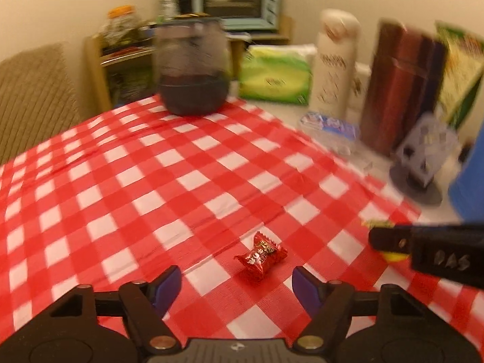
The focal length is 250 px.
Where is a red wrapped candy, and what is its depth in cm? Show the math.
Location: (261, 259)
Edge pixels: (247, 271), (274, 241)
Size in the image = √((274 − 247)² + (271 − 241)²) = 40 px
True size ≈ 3.2 cm
Depth = focal length × true size ÷ size in the image = 250 × 3.2 ÷ 40 = 20.0 cm
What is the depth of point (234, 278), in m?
0.19
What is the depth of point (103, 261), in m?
0.20
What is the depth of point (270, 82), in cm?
42.3
